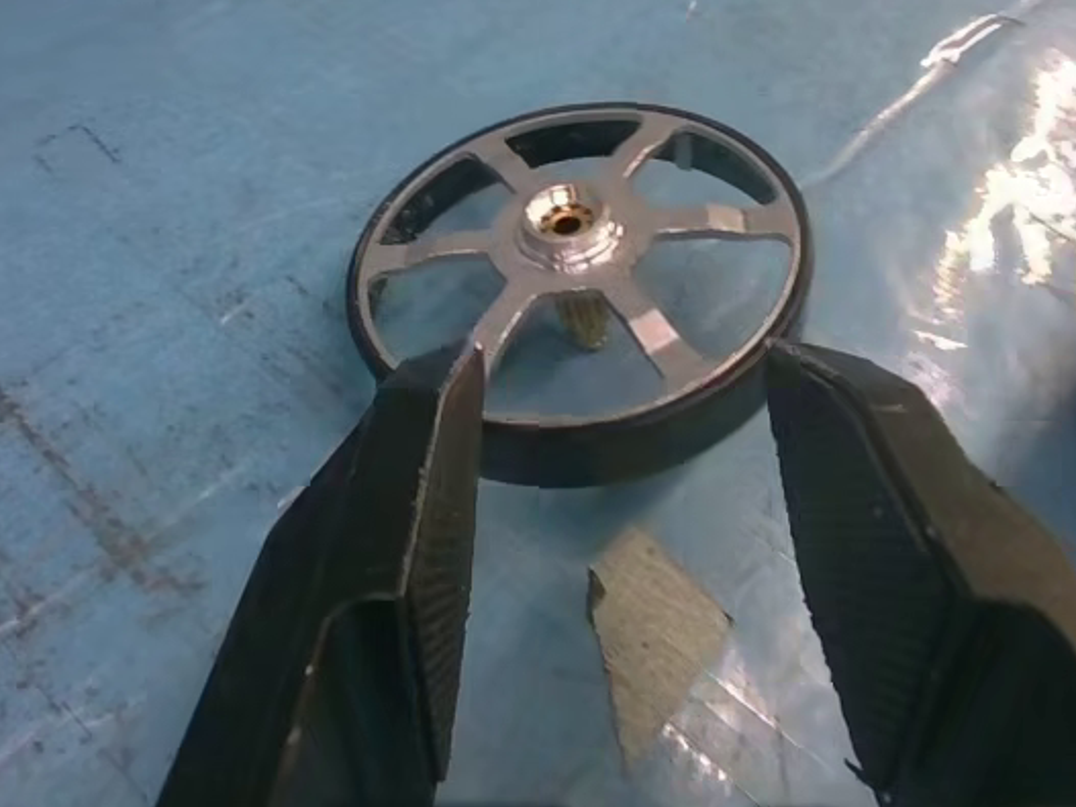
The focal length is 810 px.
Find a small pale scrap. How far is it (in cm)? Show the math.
Position in the image: (658, 628)
Opposite edges: (588, 602), (685, 696)
Size in pixels = sqrt((685 - 588)^2 + (696 - 602)^2) = 135 px
Physical size: about 2.1 cm
Distance = focal length * physical size / size in pixels = 810 * 2.1 / 135 = 12.6 cm
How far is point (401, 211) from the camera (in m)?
0.159
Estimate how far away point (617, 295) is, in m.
0.131
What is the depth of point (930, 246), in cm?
18.8
